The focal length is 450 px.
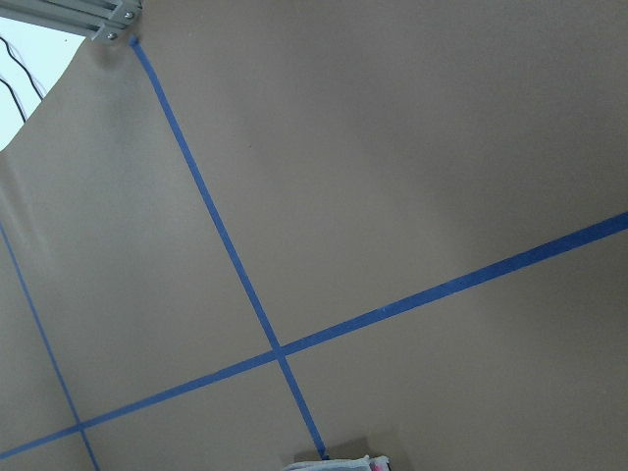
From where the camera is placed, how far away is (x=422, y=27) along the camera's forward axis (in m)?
0.330

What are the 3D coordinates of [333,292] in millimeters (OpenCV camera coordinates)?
(17, 52, 400)

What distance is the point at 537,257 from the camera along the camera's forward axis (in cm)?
31.3

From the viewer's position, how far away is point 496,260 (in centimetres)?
32.7

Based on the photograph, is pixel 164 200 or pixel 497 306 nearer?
pixel 497 306

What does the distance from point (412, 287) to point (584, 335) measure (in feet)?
0.397

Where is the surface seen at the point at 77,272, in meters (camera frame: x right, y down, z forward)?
(-0.310, 0.050, 0.591)

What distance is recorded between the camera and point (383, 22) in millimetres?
343

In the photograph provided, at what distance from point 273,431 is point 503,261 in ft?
0.938

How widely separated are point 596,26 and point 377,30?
0.146 metres

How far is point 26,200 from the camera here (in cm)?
62.6

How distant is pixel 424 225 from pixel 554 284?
9.8cm

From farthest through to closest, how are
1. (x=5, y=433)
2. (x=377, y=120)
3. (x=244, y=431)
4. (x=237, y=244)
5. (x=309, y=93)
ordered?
(x=5, y=433) → (x=244, y=431) → (x=237, y=244) → (x=309, y=93) → (x=377, y=120)

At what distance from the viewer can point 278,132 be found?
0.405 metres

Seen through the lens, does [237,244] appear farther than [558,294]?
Yes

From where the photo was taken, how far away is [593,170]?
28.9cm

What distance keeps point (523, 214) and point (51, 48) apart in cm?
75.9

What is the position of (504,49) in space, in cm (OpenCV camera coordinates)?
(12.9, -12.4, 30.5)

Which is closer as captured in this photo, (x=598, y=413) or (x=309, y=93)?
(x=598, y=413)

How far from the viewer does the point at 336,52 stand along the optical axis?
1.201ft

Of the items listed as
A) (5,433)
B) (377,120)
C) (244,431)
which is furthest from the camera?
(5,433)

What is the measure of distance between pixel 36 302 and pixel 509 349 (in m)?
0.631

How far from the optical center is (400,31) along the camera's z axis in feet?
1.108
